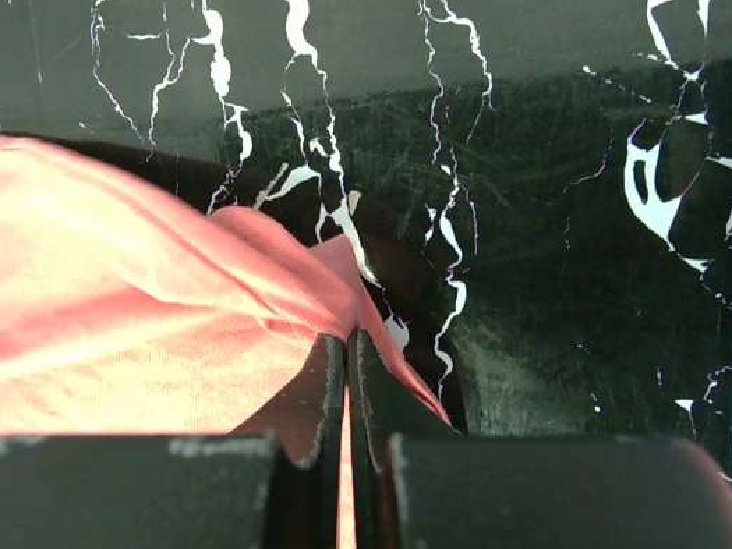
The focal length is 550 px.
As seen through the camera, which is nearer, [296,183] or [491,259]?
[491,259]

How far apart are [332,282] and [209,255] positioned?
43mm

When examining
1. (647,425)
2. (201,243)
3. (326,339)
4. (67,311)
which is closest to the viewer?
(326,339)

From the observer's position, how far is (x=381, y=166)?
0.171 m

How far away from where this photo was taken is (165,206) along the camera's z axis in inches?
7.47

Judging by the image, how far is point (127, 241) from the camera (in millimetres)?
197

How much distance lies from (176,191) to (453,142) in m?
0.108

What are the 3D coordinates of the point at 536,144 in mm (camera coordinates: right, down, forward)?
(47, -36, 151)

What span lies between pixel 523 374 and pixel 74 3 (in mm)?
215

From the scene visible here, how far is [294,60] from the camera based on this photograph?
175 mm

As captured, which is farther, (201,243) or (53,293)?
(53,293)

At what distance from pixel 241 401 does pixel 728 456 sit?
15.5 cm

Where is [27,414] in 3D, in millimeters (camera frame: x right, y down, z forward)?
(-165, 68, 261)

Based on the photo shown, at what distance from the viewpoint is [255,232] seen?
0.598ft

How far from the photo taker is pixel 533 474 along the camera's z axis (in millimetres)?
33

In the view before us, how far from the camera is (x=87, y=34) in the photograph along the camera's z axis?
20.8 centimetres

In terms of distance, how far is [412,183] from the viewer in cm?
16.8

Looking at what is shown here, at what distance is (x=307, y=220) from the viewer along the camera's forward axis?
185 millimetres

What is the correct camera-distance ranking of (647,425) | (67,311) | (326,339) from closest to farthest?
(326,339) < (647,425) < (67,311)

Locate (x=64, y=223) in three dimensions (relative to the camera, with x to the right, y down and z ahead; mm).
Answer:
(-121, -20, 215)

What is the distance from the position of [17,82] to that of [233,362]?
0.513ft

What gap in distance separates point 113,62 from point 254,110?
0.068 meters

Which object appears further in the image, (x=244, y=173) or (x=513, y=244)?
(x=244, y=173)
